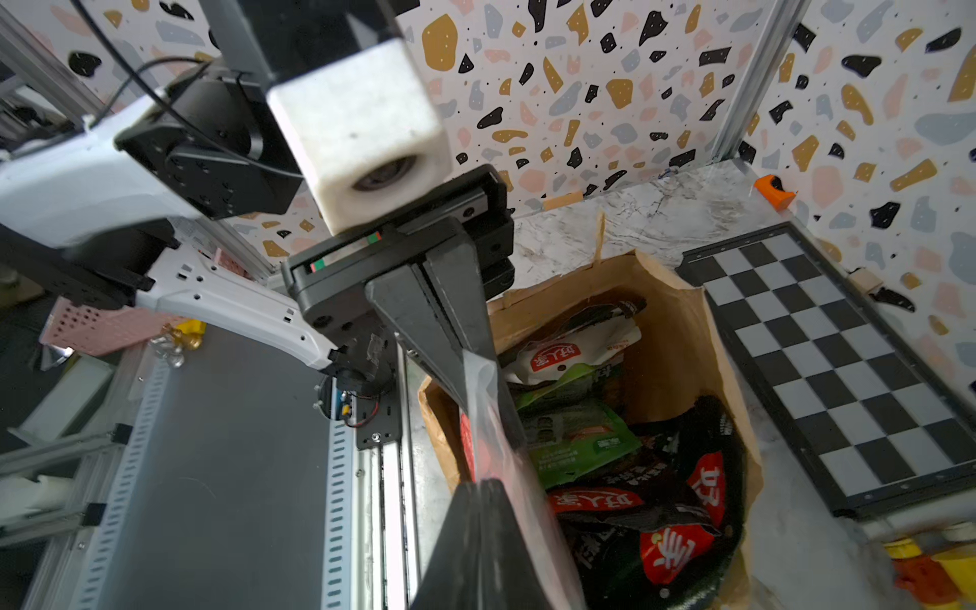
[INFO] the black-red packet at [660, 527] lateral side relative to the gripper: right
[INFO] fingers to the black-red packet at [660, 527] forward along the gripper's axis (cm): 8
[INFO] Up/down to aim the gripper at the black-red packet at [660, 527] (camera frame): down
